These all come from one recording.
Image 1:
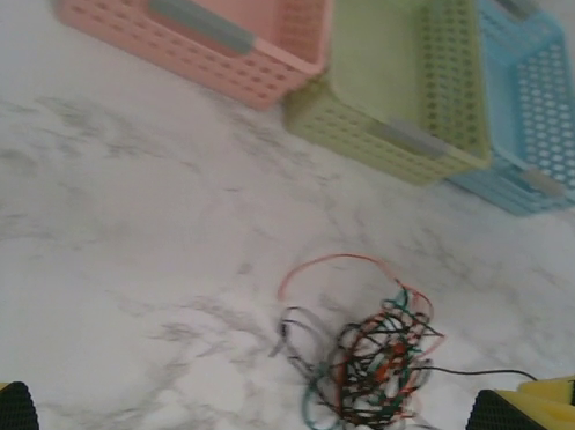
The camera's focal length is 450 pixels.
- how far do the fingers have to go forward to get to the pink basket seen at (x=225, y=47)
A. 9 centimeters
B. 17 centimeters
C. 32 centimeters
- C
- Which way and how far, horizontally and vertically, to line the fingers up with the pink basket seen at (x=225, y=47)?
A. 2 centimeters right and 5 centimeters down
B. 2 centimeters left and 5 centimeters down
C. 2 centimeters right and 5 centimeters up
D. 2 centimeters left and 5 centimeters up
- D
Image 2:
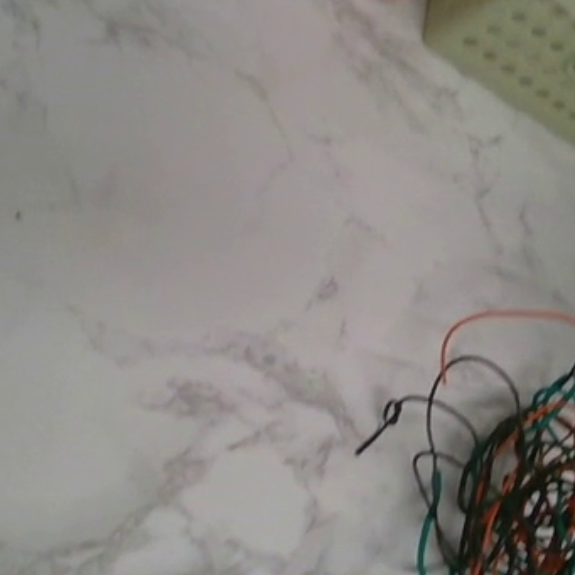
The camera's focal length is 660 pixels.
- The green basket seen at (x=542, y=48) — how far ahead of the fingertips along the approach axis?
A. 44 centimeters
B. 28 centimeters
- B
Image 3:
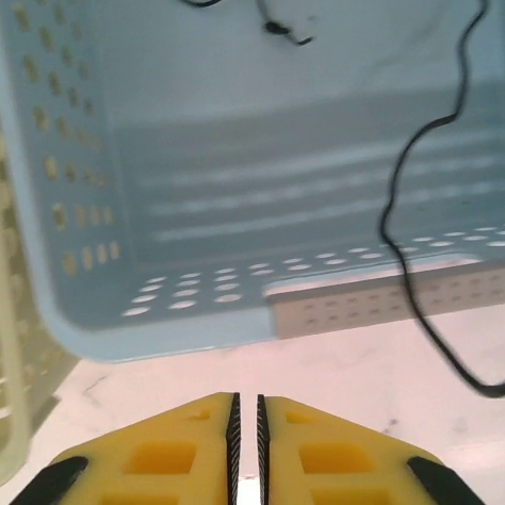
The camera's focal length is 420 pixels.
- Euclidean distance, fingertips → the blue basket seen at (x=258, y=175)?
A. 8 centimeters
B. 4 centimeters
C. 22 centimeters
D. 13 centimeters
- D
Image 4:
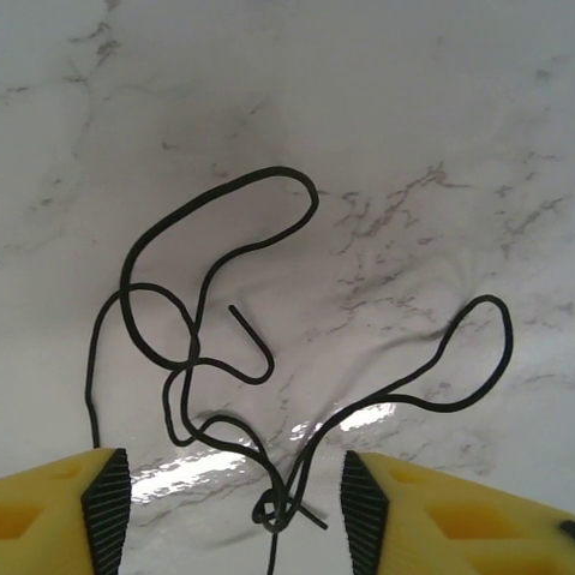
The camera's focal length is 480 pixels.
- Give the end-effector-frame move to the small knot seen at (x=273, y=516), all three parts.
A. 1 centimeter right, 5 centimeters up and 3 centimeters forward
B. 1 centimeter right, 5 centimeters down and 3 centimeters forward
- B
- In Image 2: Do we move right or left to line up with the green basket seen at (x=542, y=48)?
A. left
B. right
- B
